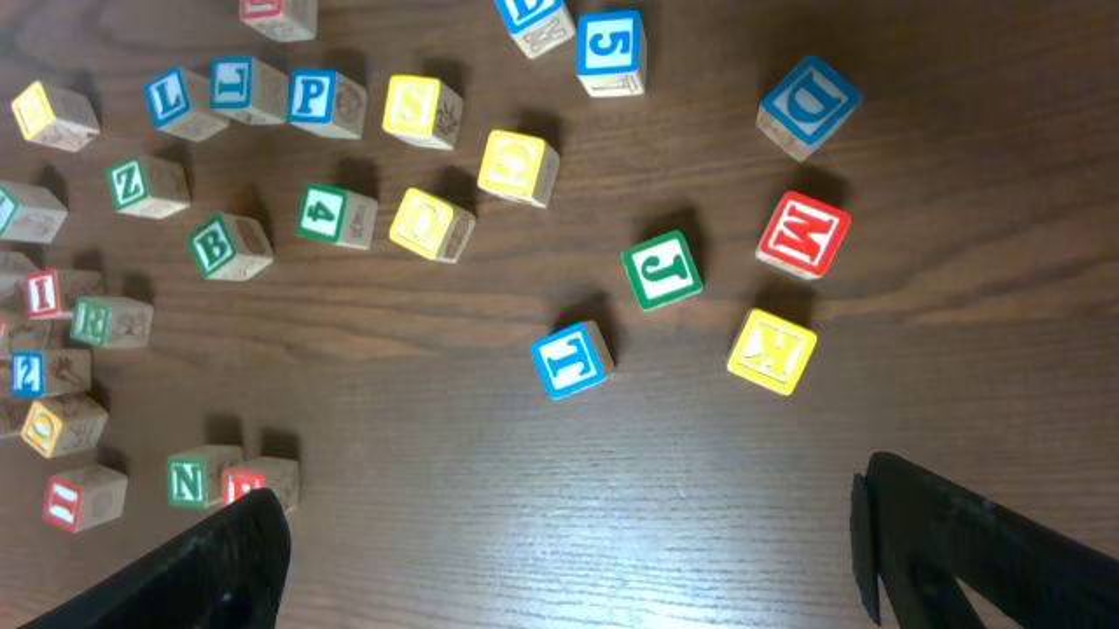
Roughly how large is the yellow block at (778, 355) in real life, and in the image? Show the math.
Real size ≈ 3.1 cm
Endpoints: (738, 337), (805, 367)
Size in pixels = √((805 − 738)² + (367 − 337)²) = 73 px
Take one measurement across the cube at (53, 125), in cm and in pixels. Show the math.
Real size ≈ 3.9 cm
Endpoints: (47, 145), (64, 89)
Size in pixels = √((64 − 47)² + (145 − 89)²) = 59 px
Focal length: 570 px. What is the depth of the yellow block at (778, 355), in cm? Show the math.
Depth = focal length × real size / size in pixels = 570 × 3.1 / 73 = 24.2 cm
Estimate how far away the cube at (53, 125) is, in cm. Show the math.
Depth = focal length × real size / size in pixels = 570 × 3.9 / 59 = 37.7 cm
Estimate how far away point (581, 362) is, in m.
0.274
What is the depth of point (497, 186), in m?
0.285
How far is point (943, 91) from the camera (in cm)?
25.9
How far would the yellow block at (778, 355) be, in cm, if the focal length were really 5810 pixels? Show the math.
Depth = focal length × real size / size in pixels = 5810 × 3.1 / 73 = 246.7 cm
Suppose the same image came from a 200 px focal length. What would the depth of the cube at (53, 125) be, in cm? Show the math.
Depth = focal length × real size / size in pixels = 200 × 3.9 / 59 = 13.2 cm
